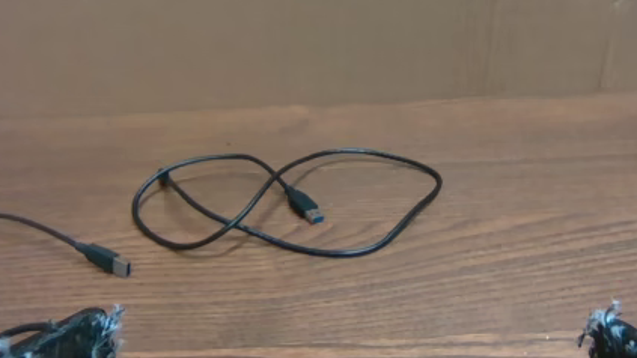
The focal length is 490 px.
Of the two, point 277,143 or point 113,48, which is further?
point 113,48

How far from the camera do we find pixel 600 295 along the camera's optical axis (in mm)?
311

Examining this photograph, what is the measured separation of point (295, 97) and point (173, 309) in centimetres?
34.5

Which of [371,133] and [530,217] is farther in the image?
[371,133]

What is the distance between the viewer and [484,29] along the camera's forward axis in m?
0.559

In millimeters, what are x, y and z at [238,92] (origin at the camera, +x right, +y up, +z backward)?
(-99, 109, -621)

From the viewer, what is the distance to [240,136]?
56.2 centimetres

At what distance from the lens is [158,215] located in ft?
1.438

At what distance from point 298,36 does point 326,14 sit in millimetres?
42

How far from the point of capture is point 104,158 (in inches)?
21.29

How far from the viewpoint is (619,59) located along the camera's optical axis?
56.7 cm

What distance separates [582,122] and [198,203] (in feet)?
1.369

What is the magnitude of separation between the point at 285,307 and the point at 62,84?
0.470m

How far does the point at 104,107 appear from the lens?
0.645 m

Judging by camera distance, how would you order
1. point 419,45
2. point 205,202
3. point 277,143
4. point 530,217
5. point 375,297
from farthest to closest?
point 419,45
point 277,143
point 205,202
point 530,217
point 375,297

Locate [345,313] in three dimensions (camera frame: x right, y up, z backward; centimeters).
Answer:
(1.8, -8.8, -32.2)

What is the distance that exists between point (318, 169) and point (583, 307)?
265 mm

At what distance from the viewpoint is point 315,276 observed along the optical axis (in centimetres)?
35.6

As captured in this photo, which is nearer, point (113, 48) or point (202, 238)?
point (202, 238)

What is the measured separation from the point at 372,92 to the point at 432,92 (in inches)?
2.98

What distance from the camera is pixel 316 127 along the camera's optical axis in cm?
56.5

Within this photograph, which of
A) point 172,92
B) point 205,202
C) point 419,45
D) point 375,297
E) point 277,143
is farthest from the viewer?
point 172,92

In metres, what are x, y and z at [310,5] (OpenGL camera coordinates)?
(-0.008, 0.200, -0.558)
